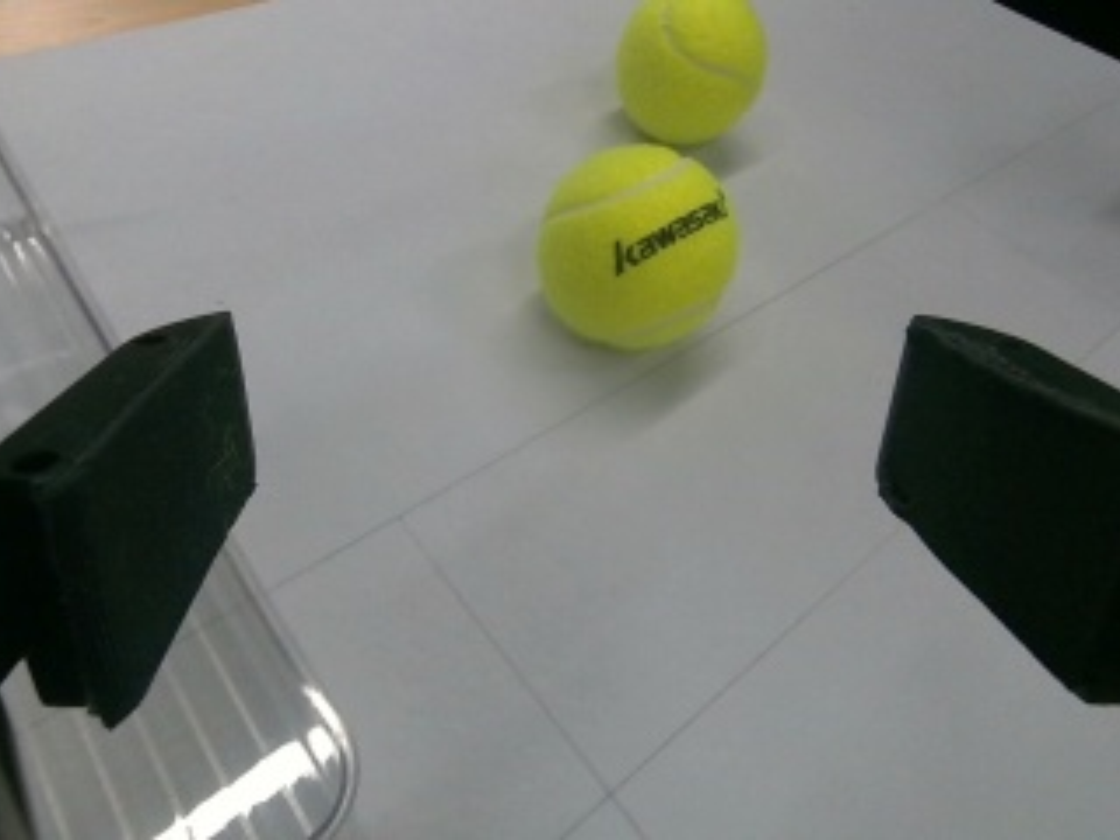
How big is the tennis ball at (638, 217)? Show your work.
Physical size ~ 6.3 cm
Endpoints: (638, 145), (638, 348)
Size in the image = 348 - 145 = 203 px
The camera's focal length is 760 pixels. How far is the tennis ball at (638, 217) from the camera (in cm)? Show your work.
Depth = focal length * physical size / size in the image = 760 * 6.3 / 203 = 23.6 cm
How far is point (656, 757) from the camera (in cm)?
18.8
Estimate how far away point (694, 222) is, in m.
0.23
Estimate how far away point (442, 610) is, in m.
0.20
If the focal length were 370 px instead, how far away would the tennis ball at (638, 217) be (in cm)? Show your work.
Depth = focal length * physical size / size in the image = 370 * 6.3 / 203 = 11.5 cm
